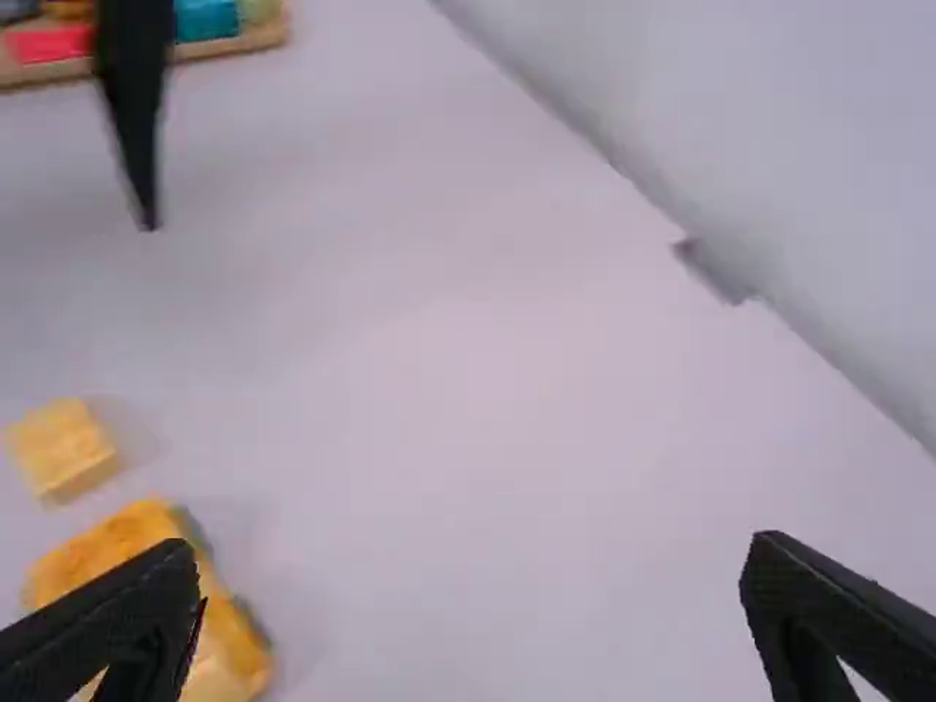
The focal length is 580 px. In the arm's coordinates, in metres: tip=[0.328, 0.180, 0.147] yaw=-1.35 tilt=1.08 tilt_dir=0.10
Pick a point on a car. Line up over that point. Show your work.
Car: at (234, 645)
Where the gripper would land: (379, 684)
Gap right in the image ≈ -0.057 m
Gap up in the image ≈ 0.009 m
Image right, in the arm's axes = (cos(yaw), sin(yaw)) = (cos(-1.35), sin(-1.35)) = (0.219, -0.976)
Image up, in the arm's axes = (-sin(yaw), cos(yaw)) = (0.976, 0.219)
Move = gap right × image right + gap up × image up = -0.057 × (0.219, -0.976) + 0.009 × (0.976, 0.219) = (-0.004, 0.058) m
Goal = tip + move = (0.328, 0.180) + (-0.004, 0.058) = (0.324, 0.238) m
Length of the move = √((-0.004)² + 0.058²) = 0.058 m
Lined up before moving (within 0.02 m)? 0.058 ≥ 0.02, so no
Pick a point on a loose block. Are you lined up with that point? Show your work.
Loose block: at (63, 448)
Where the gripper would land: (379, 684)
Gap right in the image ≈ -0.150 m
Gap up in the image ≈ 0.087 m
Image right, in the arm's axes = (cos(yaw), sin(yaw)) = (cos(-1.35), sin(-1.35)) = (0.219, -0.976)
Image up, in the arm's axes = (-sin(yaw), cos(yaw)) = (0.976, 0.219)
Move = gap right × image right + gap up × image up = -0.150 × (0.219, -0.976) + 0.087 × (0.976, 0.219) = (0.052, 0.165) m
Goal = tip + move = (0.328, 0.180) + (0.052, 0.165) = (0.380, 0.345) m
Length of the move = √(0.052² + 0.165²) = 0.173 m
Lined up (within 0.02 m)? 0.173 ≥ 0.02, so no
